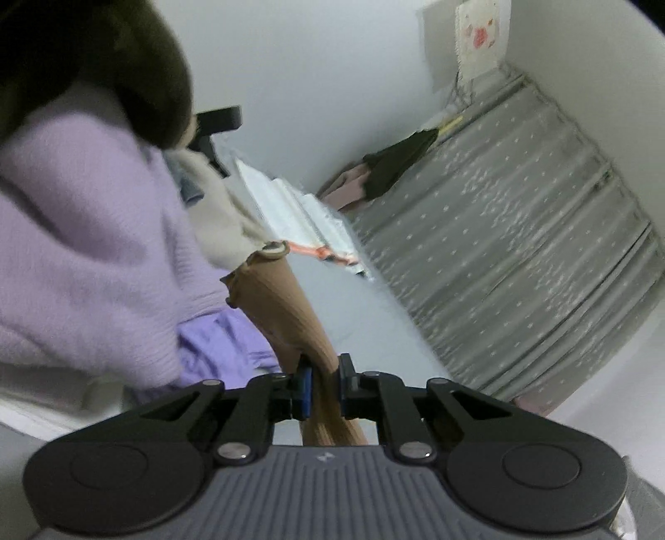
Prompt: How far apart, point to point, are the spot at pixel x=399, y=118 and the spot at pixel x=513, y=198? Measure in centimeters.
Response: Around 107.5 cm.

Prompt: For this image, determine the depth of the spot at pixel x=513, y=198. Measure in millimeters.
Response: Around 1997 mm.

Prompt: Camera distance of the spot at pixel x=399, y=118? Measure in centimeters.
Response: Around 203.5 cm.

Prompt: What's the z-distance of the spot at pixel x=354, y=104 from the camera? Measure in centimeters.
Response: Around 167.8 cm.

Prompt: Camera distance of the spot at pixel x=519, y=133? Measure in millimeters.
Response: Around 1980 mm.

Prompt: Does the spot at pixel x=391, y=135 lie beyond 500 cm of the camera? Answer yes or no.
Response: No.

